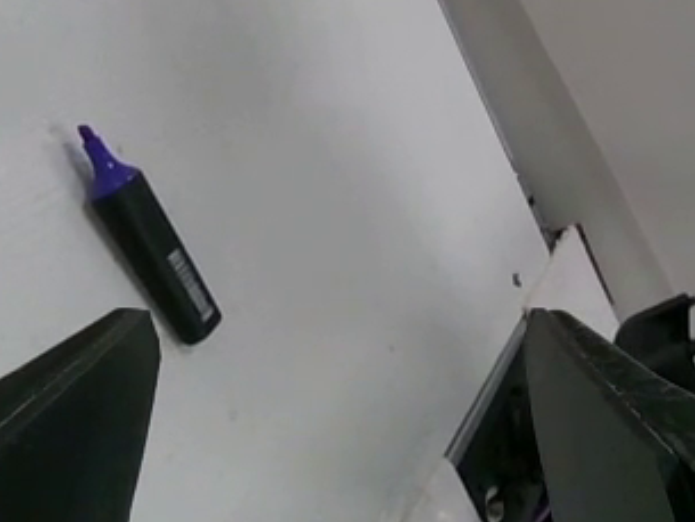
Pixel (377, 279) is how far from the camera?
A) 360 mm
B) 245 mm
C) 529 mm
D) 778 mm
C
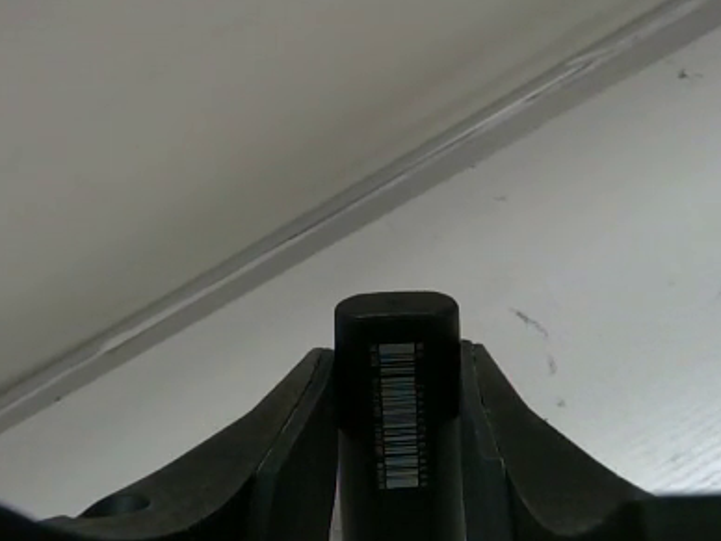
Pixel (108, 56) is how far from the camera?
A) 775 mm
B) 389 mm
B
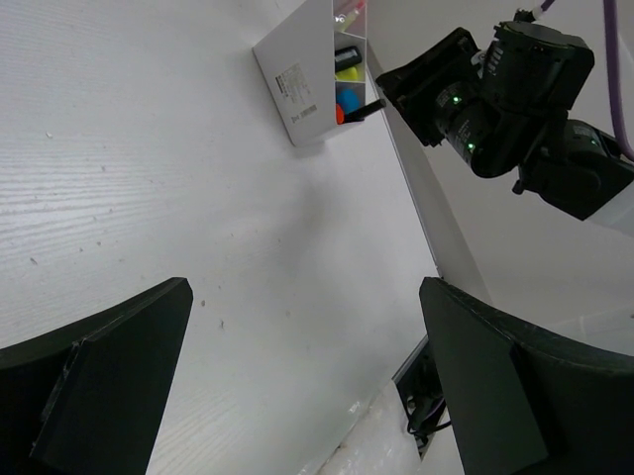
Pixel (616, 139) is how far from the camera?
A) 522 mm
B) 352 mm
B
